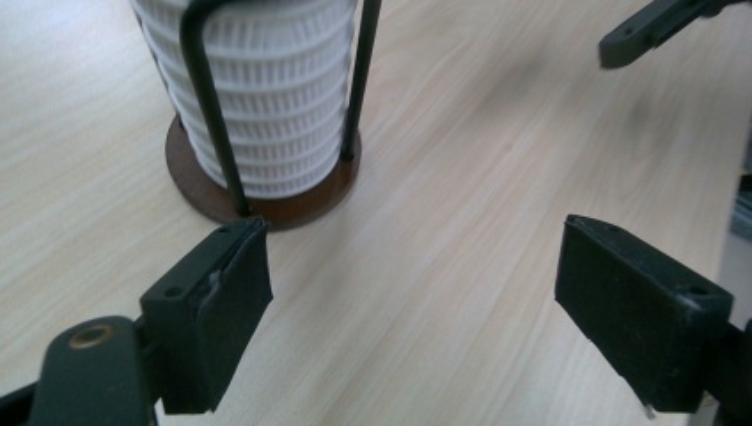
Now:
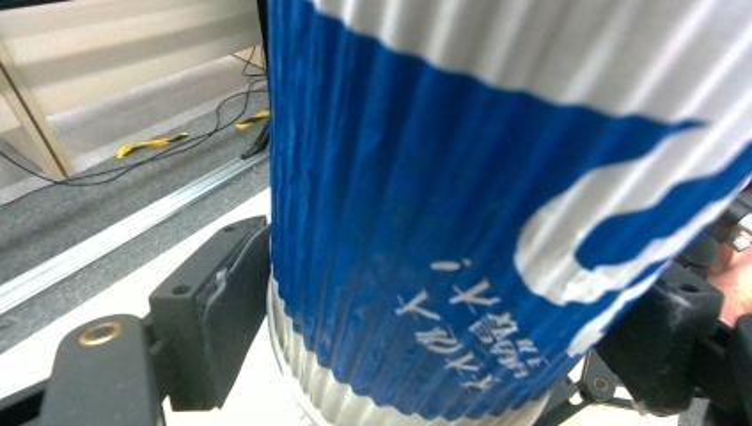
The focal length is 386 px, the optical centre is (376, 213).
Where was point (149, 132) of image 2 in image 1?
out of view
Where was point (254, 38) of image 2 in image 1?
out of view
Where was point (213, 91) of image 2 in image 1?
out of view
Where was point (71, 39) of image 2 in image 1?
out of view
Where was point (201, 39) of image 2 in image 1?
out of view
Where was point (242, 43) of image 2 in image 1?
out of view
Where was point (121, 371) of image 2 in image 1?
moved
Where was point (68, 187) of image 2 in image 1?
out of view
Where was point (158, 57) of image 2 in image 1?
out of view
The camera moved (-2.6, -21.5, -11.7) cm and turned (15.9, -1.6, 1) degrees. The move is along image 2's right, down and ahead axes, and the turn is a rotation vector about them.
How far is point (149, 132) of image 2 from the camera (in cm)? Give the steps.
Same point in image 1: out of view, so can't triangulate
Estimated depth: about 167.4 cm
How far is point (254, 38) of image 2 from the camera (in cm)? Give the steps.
Same point in image 1: out of view, so can't triangulate
Estimated depth: about 185.7 cm
